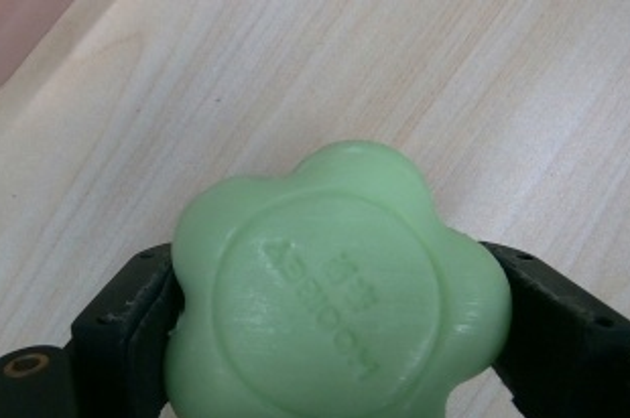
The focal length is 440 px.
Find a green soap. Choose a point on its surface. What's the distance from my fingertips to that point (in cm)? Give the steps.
Where the fingertips would meet: pixel (330, 268), depth ≈ 11.2 cm
Green soap: pixel (346, 317), depth ≈ 7.0 cm
Forward = object depth - fingertip depth = 7.0 - 11.2 = -4.2 cm
Right of the fingertips ≈ -0.1 cm
Down from the fingertips ≈ 0.5 cm
Distance = √(forward² + right² + down²) = √((-4.2)² + (-0.1)² + 0.5²) = 4.2 cm
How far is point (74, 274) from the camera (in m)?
0.137
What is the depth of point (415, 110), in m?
0.138
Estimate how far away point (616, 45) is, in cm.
13.8
